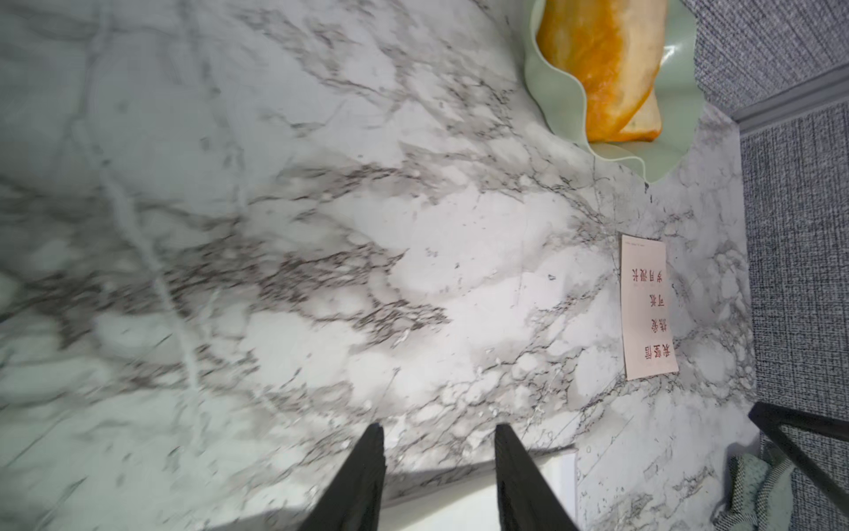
How much should the claw move across and up or down to aim at the green scalloped bowl at (555, 89)? Answer in a sentence. -> Slide 3.6 inches to the right and 4.0 inches up.
Would the hand remain short of the green scalloped bowl at (555, 89) following a 20 inches forward move along its axis? -> no
